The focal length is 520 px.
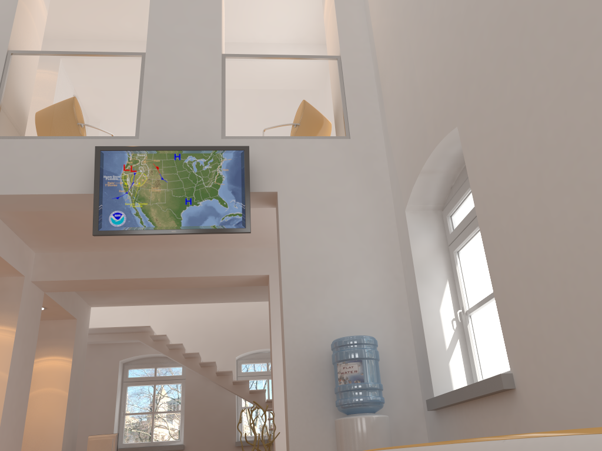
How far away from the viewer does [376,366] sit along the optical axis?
13.2 ft

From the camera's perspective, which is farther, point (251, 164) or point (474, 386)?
point (251, 164)

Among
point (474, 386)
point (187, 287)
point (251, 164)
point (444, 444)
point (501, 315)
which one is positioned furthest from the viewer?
point (187, 287)

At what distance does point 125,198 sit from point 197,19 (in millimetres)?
2391

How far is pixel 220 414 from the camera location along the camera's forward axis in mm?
10117

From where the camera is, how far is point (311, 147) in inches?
206

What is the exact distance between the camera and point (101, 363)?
10.3 meters

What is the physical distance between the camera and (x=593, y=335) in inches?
85.1

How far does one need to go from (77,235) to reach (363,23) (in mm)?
4366

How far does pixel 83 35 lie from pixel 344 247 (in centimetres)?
612

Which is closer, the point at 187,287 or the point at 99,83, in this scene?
the point at 99,83

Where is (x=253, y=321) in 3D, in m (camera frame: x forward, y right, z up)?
(10.92, -1.00, -2.01)

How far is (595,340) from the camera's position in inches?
84.8

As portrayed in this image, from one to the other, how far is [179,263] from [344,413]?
388cm

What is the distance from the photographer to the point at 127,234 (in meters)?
4.62

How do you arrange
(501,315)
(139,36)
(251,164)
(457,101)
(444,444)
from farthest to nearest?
(139,36), (251,164), (457,101), (501,315), (444,444)

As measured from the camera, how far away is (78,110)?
5204mm

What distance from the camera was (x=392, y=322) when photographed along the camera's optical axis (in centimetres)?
457

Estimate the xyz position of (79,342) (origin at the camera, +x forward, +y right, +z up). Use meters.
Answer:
(8.82, -3.75, -1.98)

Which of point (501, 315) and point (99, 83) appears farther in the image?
point (99, 83)

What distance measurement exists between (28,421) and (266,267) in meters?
4.51

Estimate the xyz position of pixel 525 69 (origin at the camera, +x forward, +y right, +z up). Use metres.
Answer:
(2.65, 1.14, 0.79)

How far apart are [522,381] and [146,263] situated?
18.0ft
